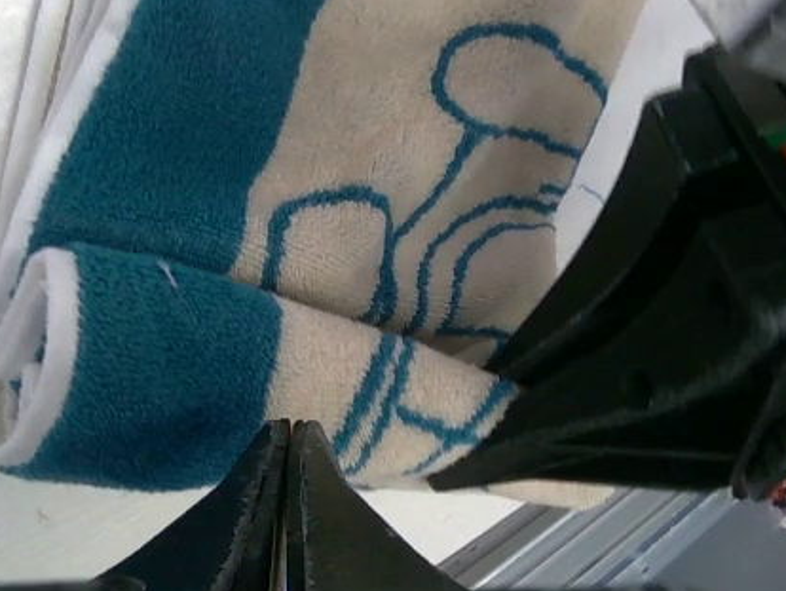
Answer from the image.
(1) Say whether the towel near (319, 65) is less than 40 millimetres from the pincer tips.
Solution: no
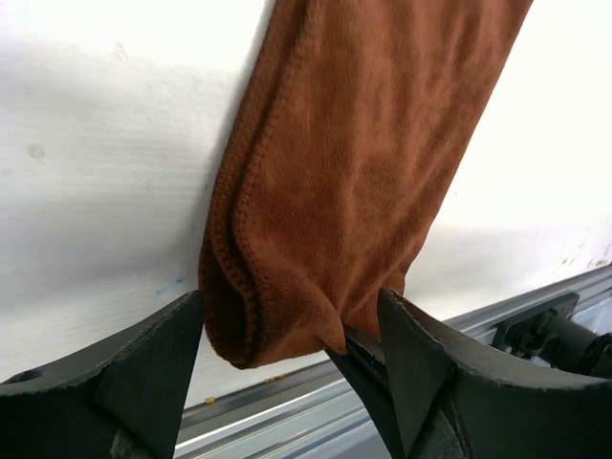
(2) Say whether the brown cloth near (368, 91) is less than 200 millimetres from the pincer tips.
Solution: yes
